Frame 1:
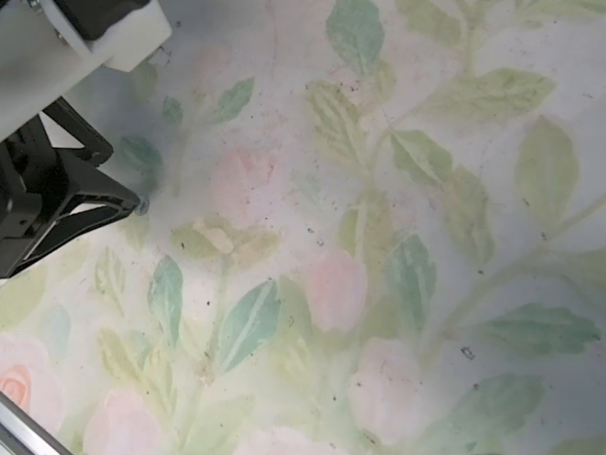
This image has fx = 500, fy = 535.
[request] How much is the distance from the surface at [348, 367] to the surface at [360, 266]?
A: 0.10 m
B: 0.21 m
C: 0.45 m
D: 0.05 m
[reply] D
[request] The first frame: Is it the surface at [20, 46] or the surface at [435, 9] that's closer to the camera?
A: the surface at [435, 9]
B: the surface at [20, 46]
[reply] B
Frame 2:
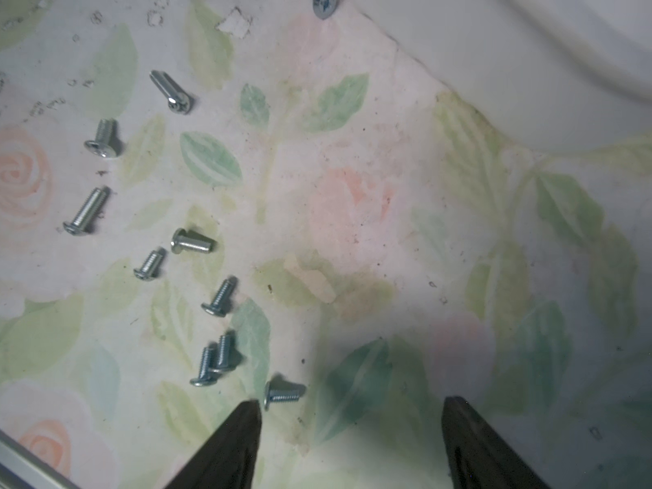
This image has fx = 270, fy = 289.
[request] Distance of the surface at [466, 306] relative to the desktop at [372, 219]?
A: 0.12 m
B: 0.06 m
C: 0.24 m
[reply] B
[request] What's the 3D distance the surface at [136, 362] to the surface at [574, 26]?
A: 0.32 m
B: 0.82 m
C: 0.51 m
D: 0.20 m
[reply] D
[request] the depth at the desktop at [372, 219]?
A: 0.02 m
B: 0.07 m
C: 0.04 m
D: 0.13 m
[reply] D
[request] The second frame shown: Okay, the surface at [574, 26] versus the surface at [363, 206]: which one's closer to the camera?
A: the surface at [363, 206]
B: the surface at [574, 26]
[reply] B
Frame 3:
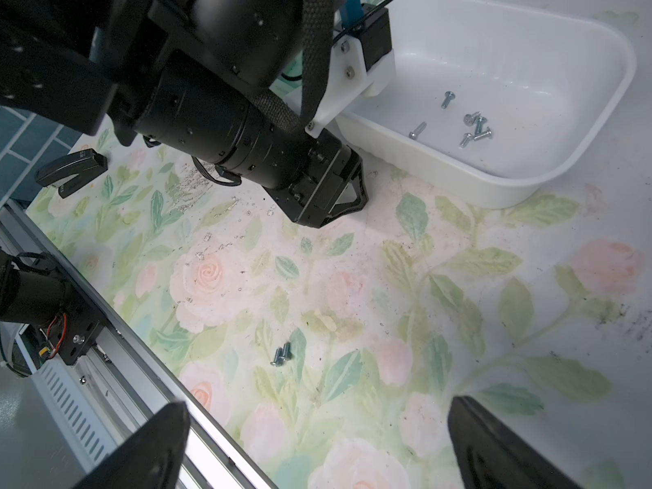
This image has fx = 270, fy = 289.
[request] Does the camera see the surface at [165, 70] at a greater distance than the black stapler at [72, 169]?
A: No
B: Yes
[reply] A
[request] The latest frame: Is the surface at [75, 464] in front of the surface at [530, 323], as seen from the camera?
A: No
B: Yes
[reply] A
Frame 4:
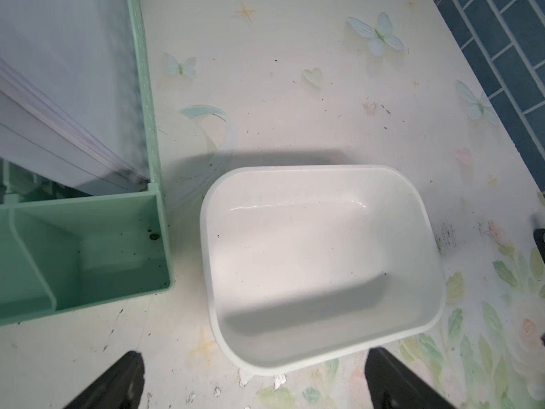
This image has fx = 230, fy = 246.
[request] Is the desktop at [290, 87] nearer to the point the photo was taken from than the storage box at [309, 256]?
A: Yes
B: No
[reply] B
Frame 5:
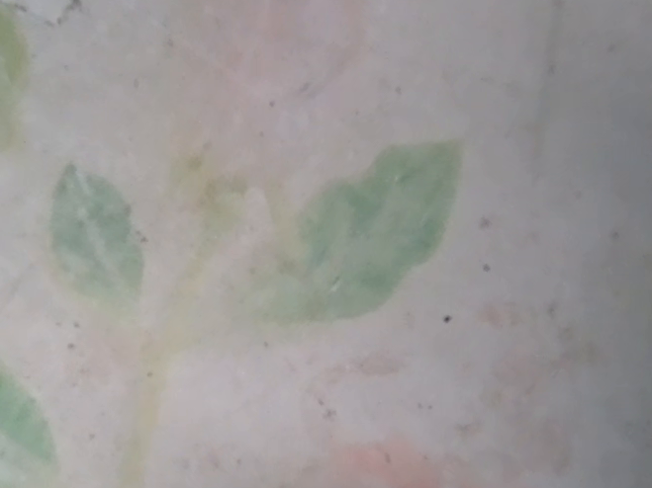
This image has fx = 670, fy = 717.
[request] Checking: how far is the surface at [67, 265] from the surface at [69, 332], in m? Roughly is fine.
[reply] 0.01 m
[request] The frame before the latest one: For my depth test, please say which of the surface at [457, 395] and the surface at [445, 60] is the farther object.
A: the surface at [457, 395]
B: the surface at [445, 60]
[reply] B
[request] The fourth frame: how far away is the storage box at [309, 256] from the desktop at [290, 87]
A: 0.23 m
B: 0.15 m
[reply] A
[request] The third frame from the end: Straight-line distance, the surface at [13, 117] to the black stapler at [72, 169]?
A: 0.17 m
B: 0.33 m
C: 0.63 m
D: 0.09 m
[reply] A
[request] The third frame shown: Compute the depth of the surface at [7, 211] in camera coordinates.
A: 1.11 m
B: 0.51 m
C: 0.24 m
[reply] B
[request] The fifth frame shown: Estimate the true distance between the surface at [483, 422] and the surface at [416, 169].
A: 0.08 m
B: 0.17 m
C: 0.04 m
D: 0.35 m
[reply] C
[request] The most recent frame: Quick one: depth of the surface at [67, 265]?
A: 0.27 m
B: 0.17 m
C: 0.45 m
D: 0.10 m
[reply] D
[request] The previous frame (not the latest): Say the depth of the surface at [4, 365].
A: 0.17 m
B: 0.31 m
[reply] A
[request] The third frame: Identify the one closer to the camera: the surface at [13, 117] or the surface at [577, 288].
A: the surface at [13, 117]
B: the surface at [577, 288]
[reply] B
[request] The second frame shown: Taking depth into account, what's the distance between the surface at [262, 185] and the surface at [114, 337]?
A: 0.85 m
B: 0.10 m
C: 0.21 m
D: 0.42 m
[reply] B
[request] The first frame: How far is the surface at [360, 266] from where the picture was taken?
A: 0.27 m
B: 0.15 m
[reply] A
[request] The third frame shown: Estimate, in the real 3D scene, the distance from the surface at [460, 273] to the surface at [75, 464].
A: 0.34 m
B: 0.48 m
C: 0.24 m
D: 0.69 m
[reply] B
